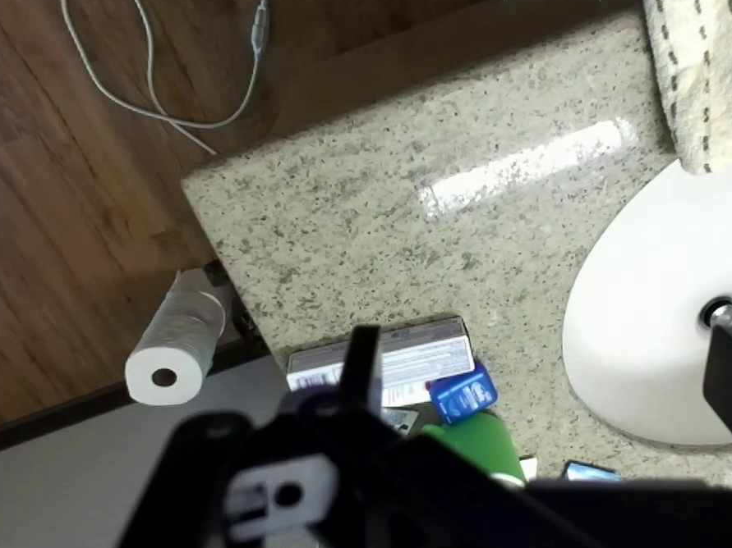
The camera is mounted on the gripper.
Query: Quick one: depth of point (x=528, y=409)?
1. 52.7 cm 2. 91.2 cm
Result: 1
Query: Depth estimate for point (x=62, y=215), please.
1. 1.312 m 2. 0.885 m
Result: 1
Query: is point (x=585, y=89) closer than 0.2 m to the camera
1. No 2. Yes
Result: 1
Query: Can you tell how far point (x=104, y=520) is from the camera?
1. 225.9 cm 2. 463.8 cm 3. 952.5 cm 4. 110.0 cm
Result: 4
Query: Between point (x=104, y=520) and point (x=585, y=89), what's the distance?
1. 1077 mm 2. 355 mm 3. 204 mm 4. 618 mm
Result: 1
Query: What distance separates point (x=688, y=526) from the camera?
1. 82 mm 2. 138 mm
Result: 1
